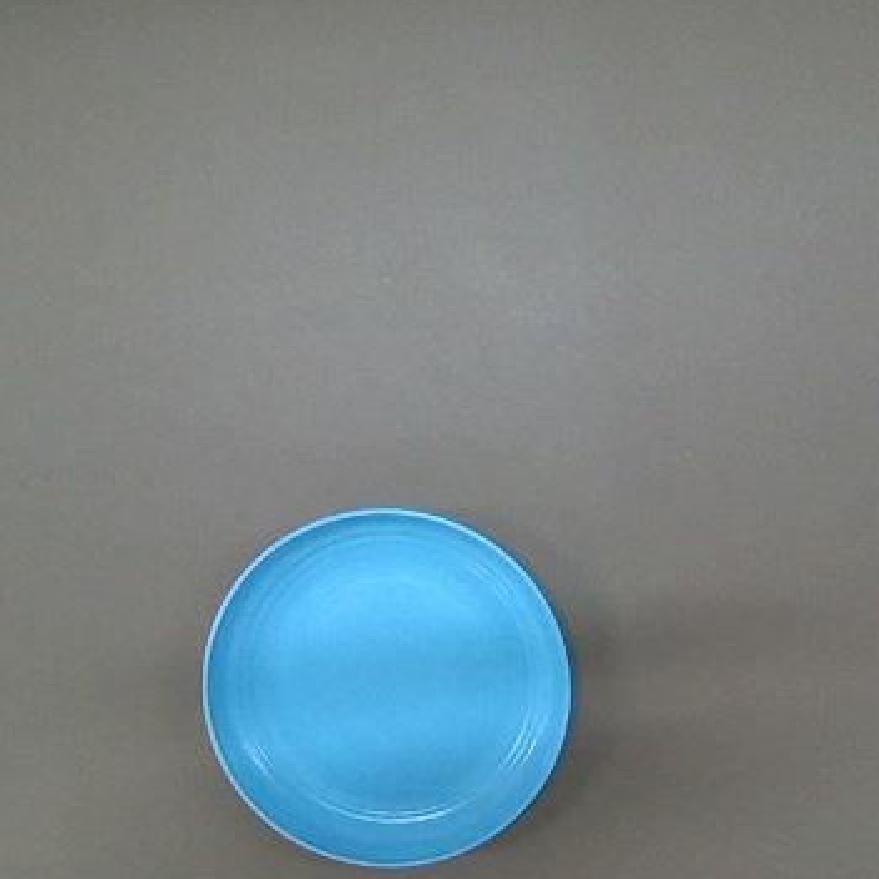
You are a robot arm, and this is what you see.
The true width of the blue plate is 198mm.
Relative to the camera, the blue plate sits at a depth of 538mm.
